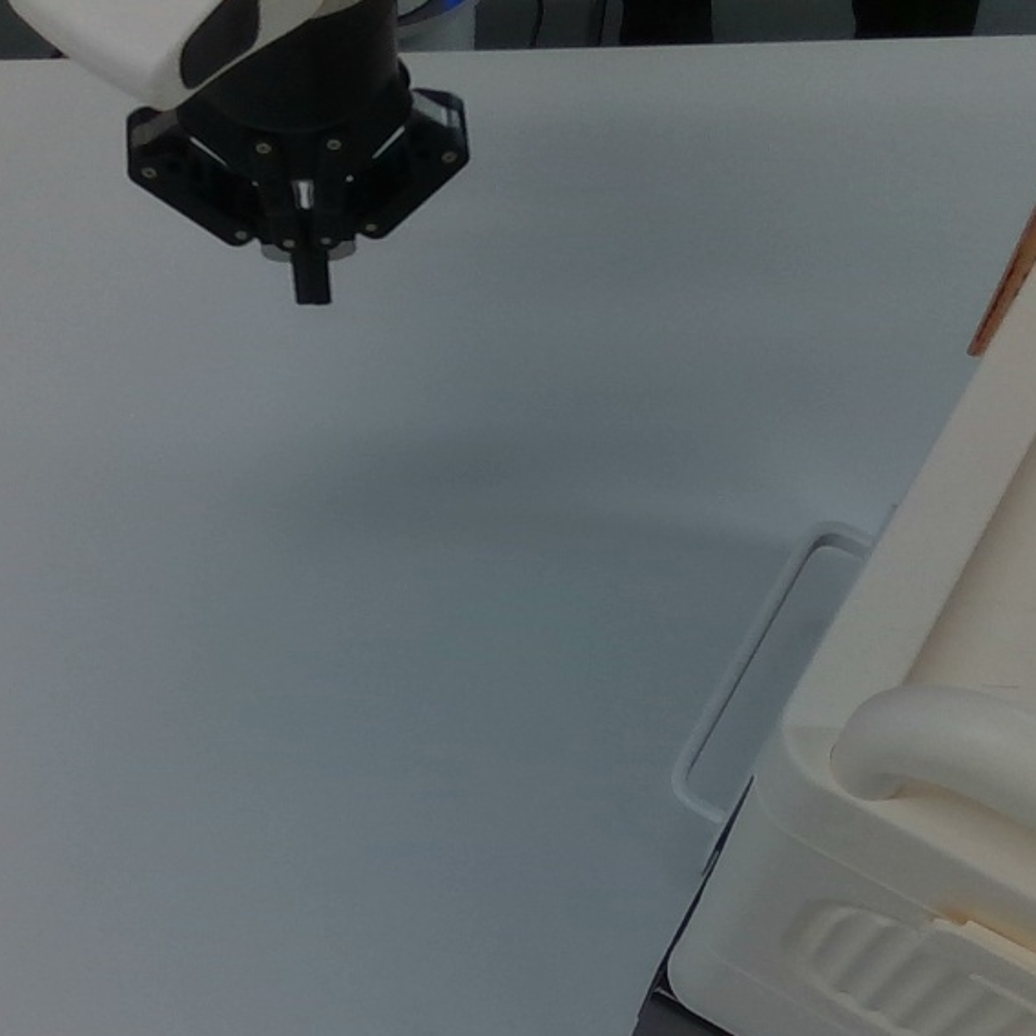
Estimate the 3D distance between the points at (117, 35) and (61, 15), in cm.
2.0
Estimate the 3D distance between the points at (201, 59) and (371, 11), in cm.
7.4
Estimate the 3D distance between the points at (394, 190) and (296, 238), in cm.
4.5
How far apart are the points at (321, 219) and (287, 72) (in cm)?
10.2
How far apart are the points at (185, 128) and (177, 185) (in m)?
0.025
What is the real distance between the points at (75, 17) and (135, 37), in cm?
2.1
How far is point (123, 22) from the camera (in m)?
0.462
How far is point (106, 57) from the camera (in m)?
0.469
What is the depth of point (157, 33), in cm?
46.1
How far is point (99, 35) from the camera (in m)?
0.465
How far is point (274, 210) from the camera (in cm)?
61.5
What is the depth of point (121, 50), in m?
0.463
